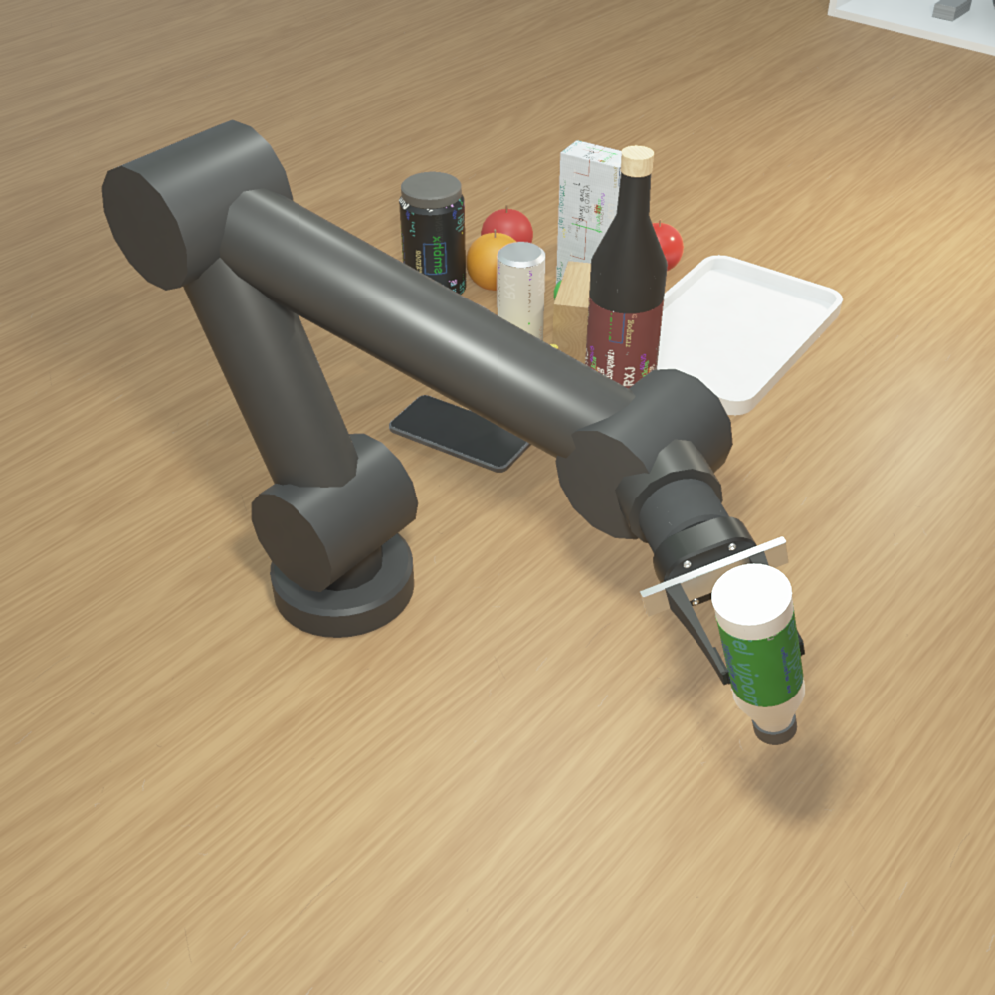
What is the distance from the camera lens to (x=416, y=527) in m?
1.165

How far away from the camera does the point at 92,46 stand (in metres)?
2.163

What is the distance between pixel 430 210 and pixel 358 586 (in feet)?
1.775

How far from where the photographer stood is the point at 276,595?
106.0cm

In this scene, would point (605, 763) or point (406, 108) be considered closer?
point (605, 763)

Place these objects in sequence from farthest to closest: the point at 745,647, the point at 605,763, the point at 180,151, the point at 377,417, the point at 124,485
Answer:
the point at 377,417 > the point at 124,485 > the point at 605,763 > the point at 180,151 > the point at 745,647

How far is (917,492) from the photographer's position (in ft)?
3.950

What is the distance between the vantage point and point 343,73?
2.061 metres

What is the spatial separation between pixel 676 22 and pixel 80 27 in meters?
1.120

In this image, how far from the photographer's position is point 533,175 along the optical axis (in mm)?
1755

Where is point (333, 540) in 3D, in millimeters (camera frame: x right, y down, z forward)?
(-134, 35, 978)

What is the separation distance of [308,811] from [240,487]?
0.406 m

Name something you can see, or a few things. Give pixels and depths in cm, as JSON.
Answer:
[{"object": "phone", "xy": [459, 433], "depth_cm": 126.7}, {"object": "jar", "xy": [434, 228], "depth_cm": 140.8}]

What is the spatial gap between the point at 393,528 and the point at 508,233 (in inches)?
24.13

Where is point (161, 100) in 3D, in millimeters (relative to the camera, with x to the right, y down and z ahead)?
(-555, -655, 1970)

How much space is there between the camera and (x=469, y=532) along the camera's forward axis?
1159 mm

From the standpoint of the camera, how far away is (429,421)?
1.283 m

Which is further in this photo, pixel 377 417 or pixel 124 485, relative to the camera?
pixel 377 417
